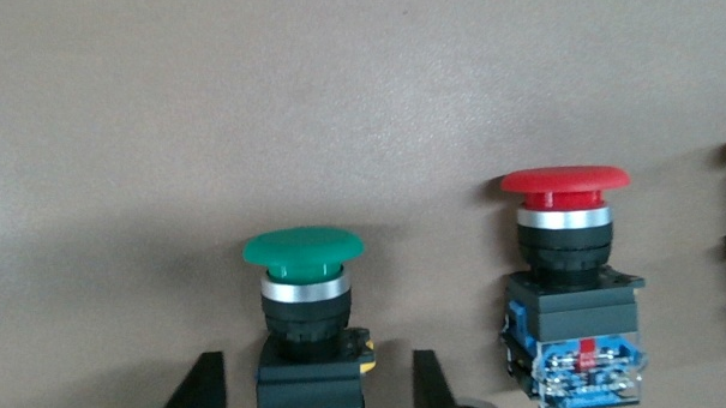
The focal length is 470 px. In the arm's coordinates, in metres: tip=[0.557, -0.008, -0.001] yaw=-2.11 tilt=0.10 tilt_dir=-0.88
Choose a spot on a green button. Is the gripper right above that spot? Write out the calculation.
Green button: pixel (306, 321)
Spot straight below the gripper: (317, 370)
Gap right in the image ≈ -0.002 m
Gap up in the image ≈ 0.023 m
Image right, in the arm's axes = (cos(yaw), sin(yaw)) = (cos(-2.11), sin(-2.11)) = (-0.513, -0.858)
Image up, in the arm's axes = (-sin(yaw), cos(yaw)) = (0.858, -0.513)
Move = gap right · image right + gap up · image up = -0.002 · (-0.513, -0.858) + 0.023 · (0.858, -0.513) = (0.021, -0.010) m
Target = tip + move = (0.557, -0.008) + (0.021, -0.010) = (0.578, -0.018) m
Distance to move = √(0.021² + (-0.010)²) = 0.023 m
Lined up (within 0.02 m)? 0.023 ≥ 0.02, so no
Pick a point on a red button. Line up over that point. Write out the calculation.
Red button: pixel (568, 289)
Spot straight below the gripper: (317, 370)
Gap right in the image ≈ 0.080 m
Gap up in the image ≈ 0.030 m
Image right, in the arm's axes = (cos(yaw), sin(yaw)) = (cos(-2.11), sin(-2.11)) = (-0.513, -0.858)
Image up, in the arm's axes = (-sin(yaw), cos(yaw)) = (0.858, -0.513)
Move = gap right · image right + gap up · image up = 0.080 · (-0.513, -0.858) + 0.030 · (0.858, -0.513) = (-0.015, -0.084) m
Target = tip + move = (0.557, -0.008) + (-0.015, -0.084) = (0.542, -0.092) m
Distance to move = √((-0.015)² + (-0.084)²) = 0.085 m
Already lined up (within 0.02 m)? 0.085 ≥ 0.02, so no
